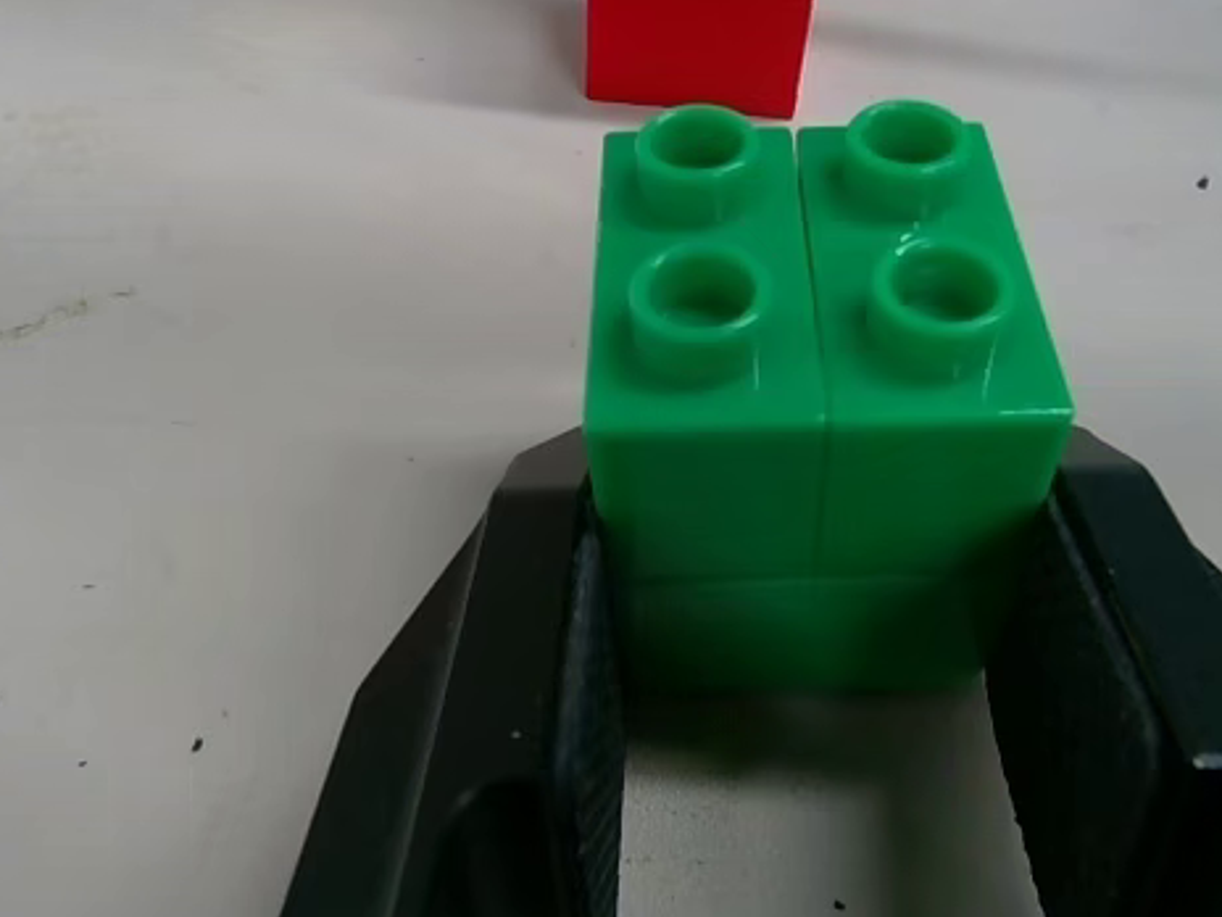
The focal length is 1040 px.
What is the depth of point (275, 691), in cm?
8.3
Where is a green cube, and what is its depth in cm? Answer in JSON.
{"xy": [707, 401], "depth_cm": 7.1}
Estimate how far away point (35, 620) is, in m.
0.087
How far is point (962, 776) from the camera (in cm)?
8.0
